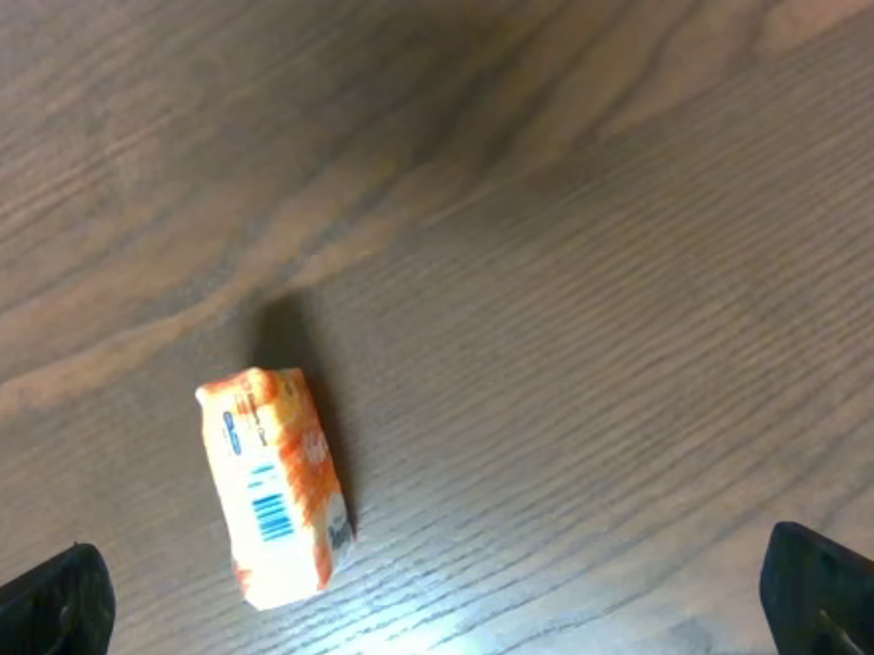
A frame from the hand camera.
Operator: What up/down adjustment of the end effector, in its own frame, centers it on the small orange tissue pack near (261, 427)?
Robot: Go 35 millimeters down.
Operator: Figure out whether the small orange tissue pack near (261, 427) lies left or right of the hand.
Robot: It's left for the small orange tissue pack.
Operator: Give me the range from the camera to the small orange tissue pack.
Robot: Close to 206 millimeters.
